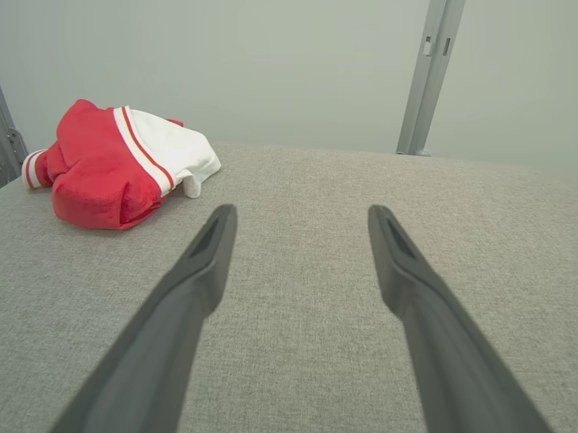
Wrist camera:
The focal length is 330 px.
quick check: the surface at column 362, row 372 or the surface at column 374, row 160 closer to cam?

the surface at column 362, row 372

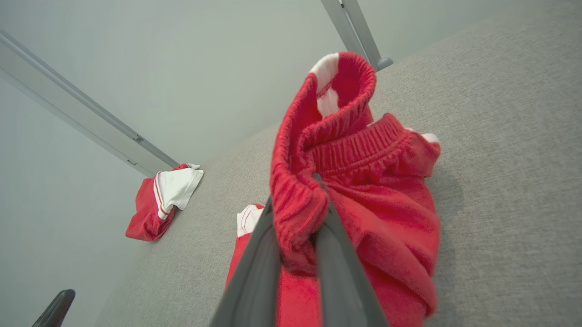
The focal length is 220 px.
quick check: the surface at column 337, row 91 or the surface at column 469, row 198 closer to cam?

the surface at column 337, row 91

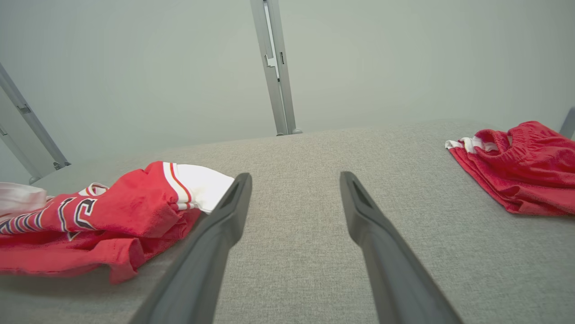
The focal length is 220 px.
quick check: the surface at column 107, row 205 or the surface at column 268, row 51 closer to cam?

the surface at column 107, row 205

